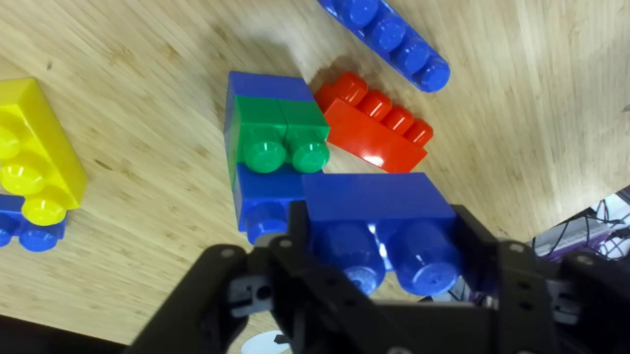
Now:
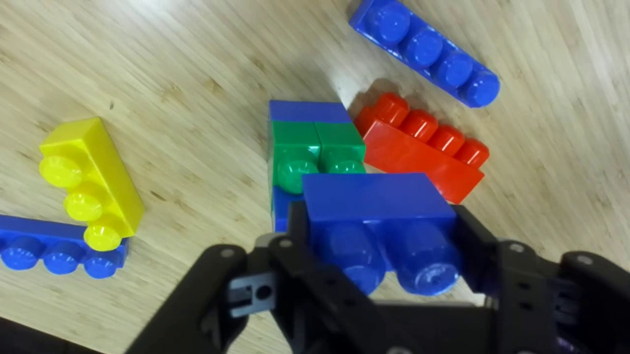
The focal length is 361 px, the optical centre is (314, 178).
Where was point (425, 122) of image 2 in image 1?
[381, 102]
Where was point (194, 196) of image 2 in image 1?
[144, 166]
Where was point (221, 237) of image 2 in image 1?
[171, 206]
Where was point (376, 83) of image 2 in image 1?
[337, 61]
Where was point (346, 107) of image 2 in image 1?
[307, 82]
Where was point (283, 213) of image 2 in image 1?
[248, 191]
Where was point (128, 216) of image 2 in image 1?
[71, 188]
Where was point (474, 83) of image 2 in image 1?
[428, 69]
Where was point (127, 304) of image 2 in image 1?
[66, 274]
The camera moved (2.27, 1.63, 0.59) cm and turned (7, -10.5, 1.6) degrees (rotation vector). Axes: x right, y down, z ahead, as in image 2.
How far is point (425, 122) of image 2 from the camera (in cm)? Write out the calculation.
In image 1: (381, 102)
Lens distortion: small
Without the rotation = (381, 102) rotated by (-7, 10.5, -1.6) degrees = (449, 142)
Disparity in x = 449 - 425 = 24 px
Pixels from centre = 449 - 314 = 135 px
Depth = (focal length × move right - pixels from centre × move ahead) / disparity = (361 × 2.27 - 135 × 0.59) / 24 = (819.47 - 79.65) / 24 = 739.82 / 24 = 30.8 cm
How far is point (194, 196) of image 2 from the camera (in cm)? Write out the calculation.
In image 1: (144, 166)
Lens distortion: small
Without the rotation = (144, 166) rotated by (-7, 10.5, -1.6) degrees = (219, 213)
Disparity in x = 219 - 194 = 25 px
Pixels from centre = 219 - 314 = -95 px
Depth = (focal length × move right - pixels from centre × move ahead) / disparity = (361 × 2.27 - (-95) × 0.59) / 25 = (819.47 - (-56.05)) / 25 = 875.52 / 25 = 35.0 cm
